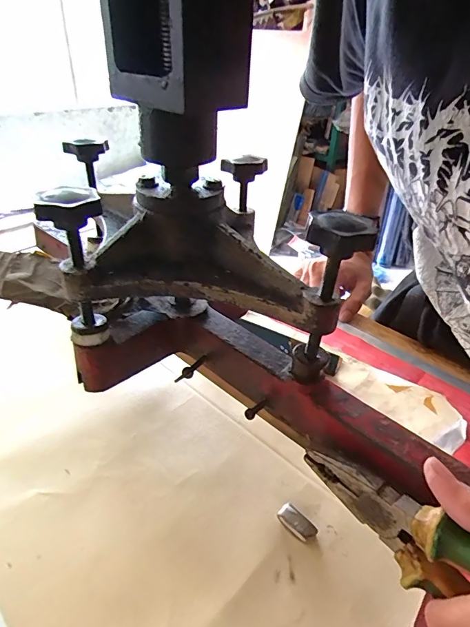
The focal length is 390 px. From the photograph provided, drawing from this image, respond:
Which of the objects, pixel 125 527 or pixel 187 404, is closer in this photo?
pixel 125 527

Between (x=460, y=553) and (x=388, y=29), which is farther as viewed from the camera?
(x=388, y=29)

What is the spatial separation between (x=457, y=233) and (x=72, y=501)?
311 millimetres

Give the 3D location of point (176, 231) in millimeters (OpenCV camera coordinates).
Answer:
(-38, -53, 254)

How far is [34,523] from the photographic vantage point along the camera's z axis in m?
0.268

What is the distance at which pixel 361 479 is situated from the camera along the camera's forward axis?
207 mm

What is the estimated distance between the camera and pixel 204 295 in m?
0.247

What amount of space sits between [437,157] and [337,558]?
9.80 inches

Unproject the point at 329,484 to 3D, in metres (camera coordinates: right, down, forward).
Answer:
(0.054, 0.097, 0.224)

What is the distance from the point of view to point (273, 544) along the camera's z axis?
10.06 inches

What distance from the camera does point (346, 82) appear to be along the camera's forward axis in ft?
1.150

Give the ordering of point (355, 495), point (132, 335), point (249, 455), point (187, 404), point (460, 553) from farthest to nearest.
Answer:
point (187, 404)
point (249, 455)
point (132, 335)
point (355, 495)
point (460, 553)

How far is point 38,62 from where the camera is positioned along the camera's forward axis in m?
0.216

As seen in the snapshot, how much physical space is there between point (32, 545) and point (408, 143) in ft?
1.131

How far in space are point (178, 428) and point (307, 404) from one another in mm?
136

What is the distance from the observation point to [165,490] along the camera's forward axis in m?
0.289

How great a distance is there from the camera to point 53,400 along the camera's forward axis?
348mm

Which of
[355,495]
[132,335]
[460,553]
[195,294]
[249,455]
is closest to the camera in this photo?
[460,553]

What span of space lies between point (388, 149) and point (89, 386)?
254mm

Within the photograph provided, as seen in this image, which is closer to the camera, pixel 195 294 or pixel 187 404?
pixel 195 294

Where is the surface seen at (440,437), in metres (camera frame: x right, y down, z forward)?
(0.174, 0.105, 0.332)

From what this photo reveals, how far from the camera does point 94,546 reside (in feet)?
0.850

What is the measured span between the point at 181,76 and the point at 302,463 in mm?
272
